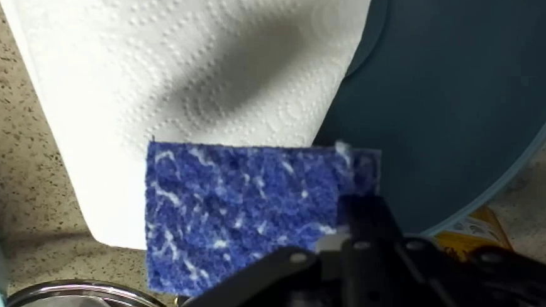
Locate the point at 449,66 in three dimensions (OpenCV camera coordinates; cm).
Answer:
(13.1, -6.4, 34.4)

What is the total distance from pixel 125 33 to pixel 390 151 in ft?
0.781

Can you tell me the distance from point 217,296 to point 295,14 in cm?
14.8

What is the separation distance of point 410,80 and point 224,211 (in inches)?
9.69

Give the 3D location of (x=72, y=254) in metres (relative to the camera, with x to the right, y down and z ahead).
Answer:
(-0.209, 0.106, 0.481)

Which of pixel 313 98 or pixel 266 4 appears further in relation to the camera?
pixel 313 98

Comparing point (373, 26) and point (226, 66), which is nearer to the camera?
point (226, 66)

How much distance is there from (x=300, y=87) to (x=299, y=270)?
0.152 m

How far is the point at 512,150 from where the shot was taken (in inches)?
11.72

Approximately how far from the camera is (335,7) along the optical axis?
0.219 m

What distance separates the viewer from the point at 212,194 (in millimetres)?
168

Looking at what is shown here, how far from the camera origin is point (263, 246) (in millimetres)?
171

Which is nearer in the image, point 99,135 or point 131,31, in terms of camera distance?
point 131,31

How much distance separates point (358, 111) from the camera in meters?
0.382

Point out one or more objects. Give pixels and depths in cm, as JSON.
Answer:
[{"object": "blue sponge", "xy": [241, 213], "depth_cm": 16.8}]

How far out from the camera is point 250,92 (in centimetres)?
23.4

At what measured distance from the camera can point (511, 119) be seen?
303mm

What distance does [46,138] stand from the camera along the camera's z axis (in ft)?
1.342
